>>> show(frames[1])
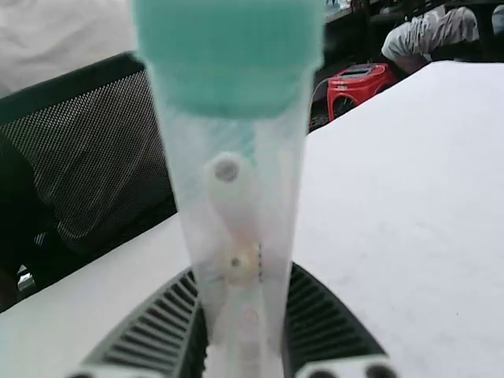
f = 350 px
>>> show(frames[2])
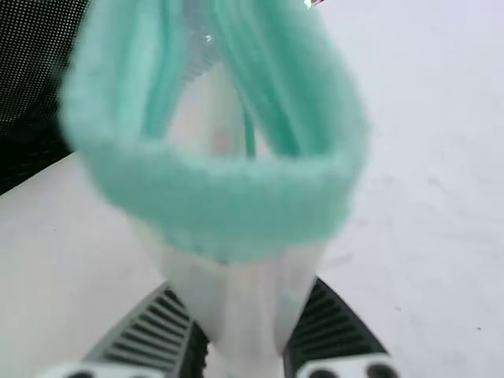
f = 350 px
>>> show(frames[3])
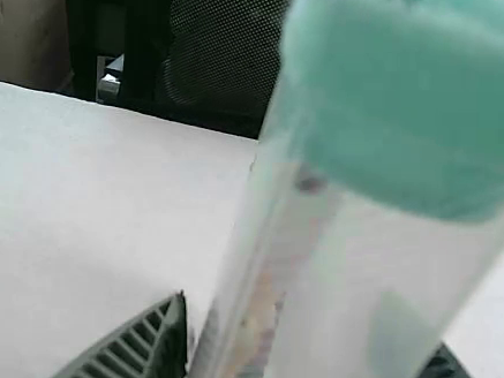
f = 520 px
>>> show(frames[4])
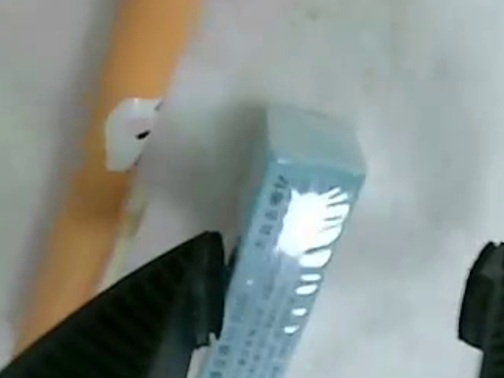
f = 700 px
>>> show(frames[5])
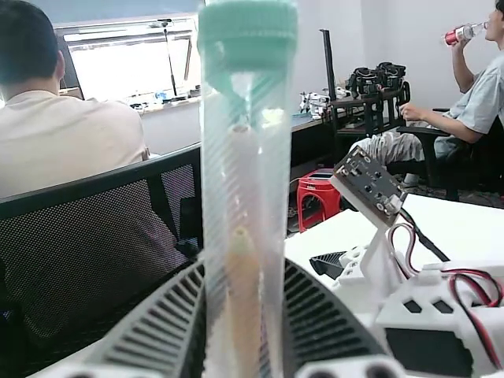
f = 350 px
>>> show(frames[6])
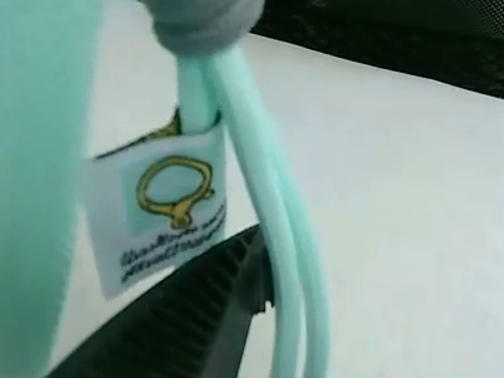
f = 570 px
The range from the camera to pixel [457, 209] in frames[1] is thirty-three centimetres.
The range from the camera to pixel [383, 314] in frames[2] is twenty-two centimetres.
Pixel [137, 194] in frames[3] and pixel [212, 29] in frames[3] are thirty-one centimetres apart.
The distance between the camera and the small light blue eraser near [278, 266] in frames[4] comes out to thirteen centimetres.
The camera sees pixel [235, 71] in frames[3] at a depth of sixty-three centimetres.
